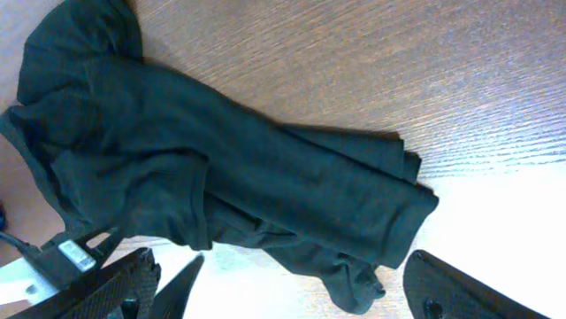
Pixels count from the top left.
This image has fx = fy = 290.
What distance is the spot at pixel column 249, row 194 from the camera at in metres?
About 0.340 meters
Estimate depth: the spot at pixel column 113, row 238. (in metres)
About 0.314 meters
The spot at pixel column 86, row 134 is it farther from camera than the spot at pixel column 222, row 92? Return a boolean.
True
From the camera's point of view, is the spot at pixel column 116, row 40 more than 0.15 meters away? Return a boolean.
True
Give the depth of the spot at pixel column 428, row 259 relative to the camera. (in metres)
About 0.083 meters
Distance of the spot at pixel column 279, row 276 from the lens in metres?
About 0.365 meters
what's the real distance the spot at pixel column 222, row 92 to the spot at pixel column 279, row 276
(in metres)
About 0.236 meters
